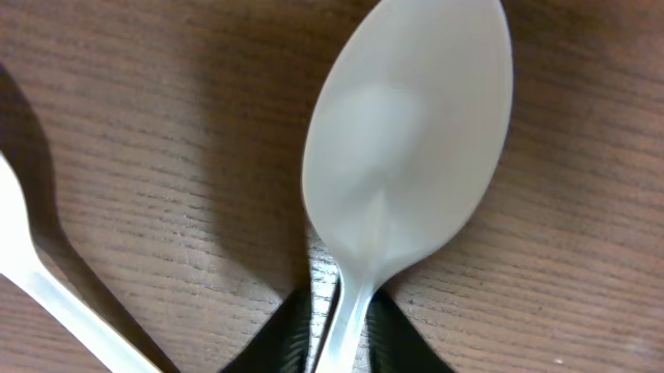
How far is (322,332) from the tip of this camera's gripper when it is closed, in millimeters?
11

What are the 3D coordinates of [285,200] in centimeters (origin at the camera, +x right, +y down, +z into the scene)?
(-1.2, 0.3, 8.2)

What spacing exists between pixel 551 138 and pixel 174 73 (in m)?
0.084

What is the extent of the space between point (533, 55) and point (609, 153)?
31 mm

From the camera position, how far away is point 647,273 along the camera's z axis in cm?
9.0

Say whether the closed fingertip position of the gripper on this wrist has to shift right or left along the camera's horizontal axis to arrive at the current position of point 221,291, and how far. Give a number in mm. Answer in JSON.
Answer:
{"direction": "left", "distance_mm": 31}

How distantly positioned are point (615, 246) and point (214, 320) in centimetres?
11.1

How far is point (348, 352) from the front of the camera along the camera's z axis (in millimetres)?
101

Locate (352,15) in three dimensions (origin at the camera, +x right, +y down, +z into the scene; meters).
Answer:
(0.003, -0.034, 0.066)

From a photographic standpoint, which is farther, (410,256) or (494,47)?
(410,256)

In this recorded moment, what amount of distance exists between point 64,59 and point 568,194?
4.63 inches

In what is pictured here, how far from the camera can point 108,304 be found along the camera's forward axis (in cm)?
9.5

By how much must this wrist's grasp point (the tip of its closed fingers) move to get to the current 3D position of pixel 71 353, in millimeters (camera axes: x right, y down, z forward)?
(-81, 18, 8)

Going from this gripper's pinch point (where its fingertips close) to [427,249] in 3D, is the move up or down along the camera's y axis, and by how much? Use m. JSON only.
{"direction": "up", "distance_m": 0.018}

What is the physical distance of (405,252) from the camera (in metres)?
0.085

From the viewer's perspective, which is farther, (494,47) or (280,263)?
(280,263)

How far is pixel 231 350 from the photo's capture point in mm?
102

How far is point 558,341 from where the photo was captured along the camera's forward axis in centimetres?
10.0

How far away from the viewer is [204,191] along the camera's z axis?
3.20 inches

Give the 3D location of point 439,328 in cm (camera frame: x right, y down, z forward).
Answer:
(3.0, 4.1, 9.8)

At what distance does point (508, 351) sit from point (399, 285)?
0.142 feet

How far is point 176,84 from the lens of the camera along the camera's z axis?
72 mm

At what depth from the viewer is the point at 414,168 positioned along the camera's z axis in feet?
0.241
